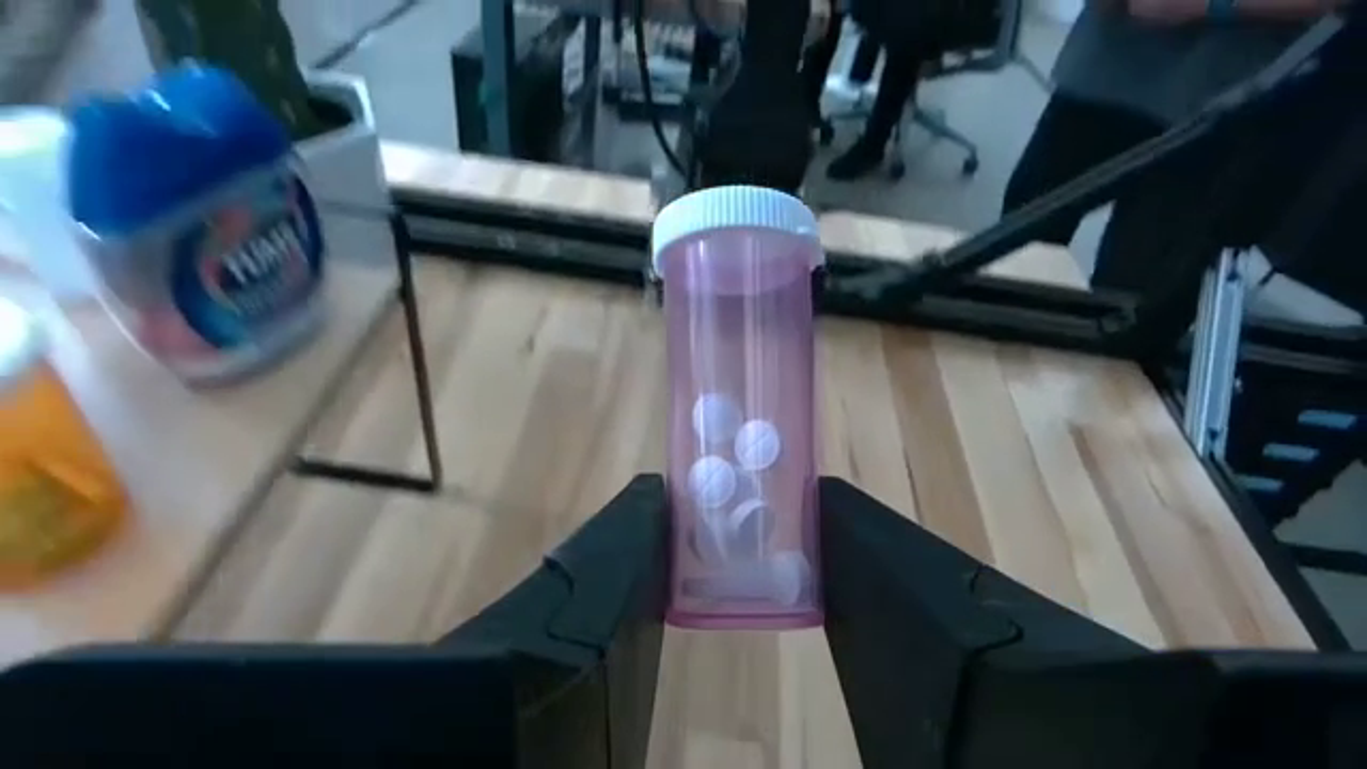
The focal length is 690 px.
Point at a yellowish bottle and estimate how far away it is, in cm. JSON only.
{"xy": [65, 500], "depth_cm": 18.4}
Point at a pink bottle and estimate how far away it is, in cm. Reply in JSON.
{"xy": [737, 244], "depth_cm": 10.3}
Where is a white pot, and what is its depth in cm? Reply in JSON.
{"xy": [344, 171], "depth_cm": 41.9}
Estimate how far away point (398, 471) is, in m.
0.410
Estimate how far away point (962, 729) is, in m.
0.061
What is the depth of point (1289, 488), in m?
0.638
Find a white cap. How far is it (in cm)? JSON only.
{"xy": [718, 206], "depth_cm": 10.4}
